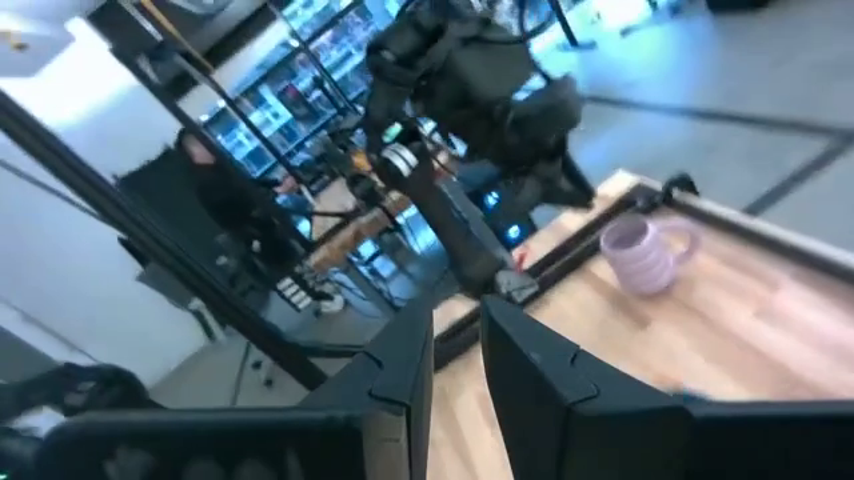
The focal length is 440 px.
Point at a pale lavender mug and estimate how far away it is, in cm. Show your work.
Position in the image: (645, 262)
Edge pixels: (649, 219), (649, 294)
Span in the image = 294 - 219 = 75 px
Real span ≈ 11.8 cm
Distance = focal length · real span / span in the image = 440 · 11.8 / 75 = 69.2 cm
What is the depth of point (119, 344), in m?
3.850
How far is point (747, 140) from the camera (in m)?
2.095
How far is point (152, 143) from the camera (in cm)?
390.2
